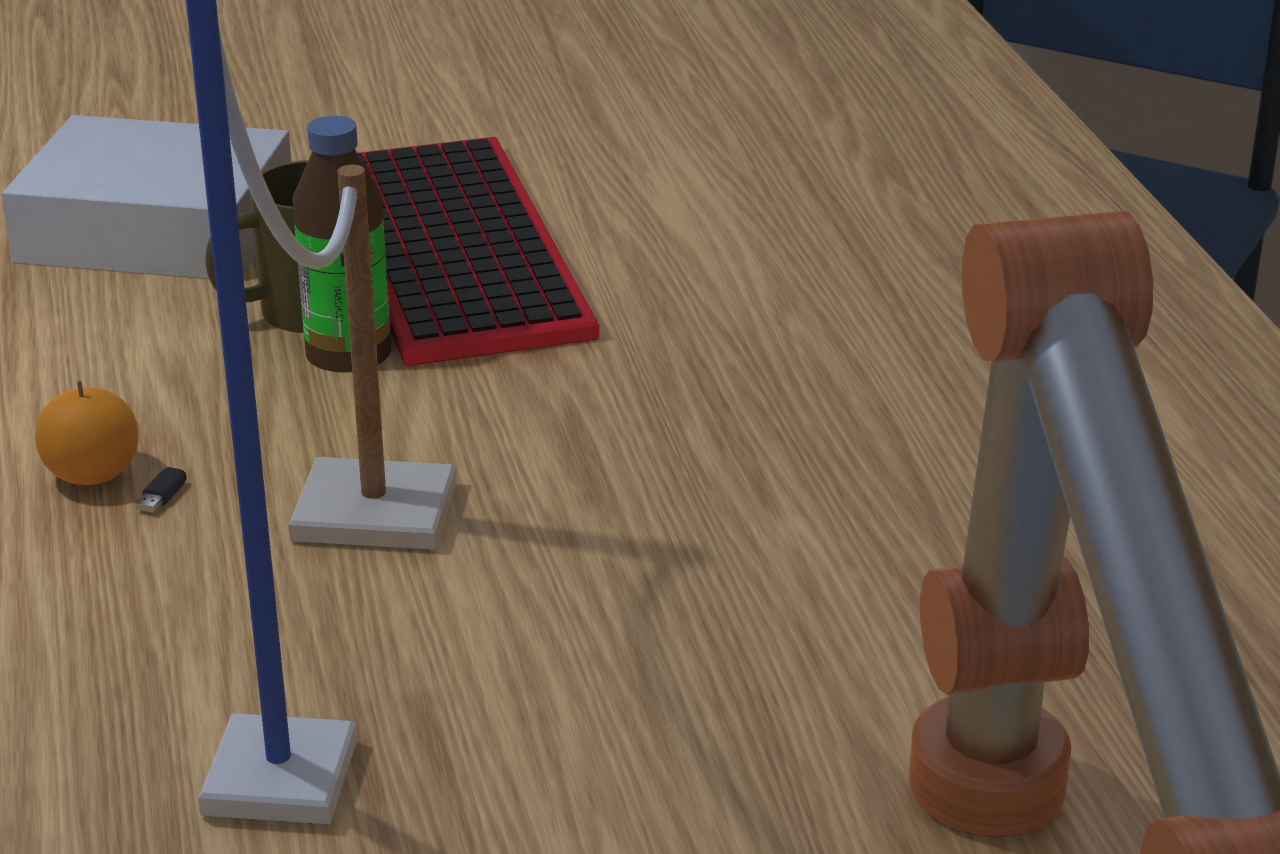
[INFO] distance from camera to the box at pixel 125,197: 162 centimetres
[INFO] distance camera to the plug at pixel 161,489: 139 centimetres
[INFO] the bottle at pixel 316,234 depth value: 148 centimetres
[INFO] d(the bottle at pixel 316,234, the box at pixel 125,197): 21 centimetres
